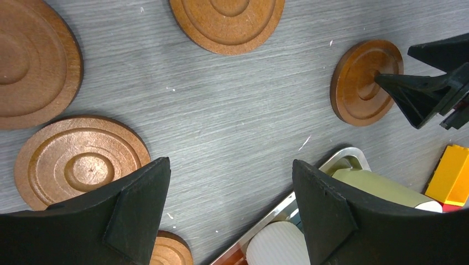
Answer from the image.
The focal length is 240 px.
> How far must the jaws travel forward to reach the level of the reddish-brown coaster at x=228, y=26? No need to be exact.
0.14 m forward.
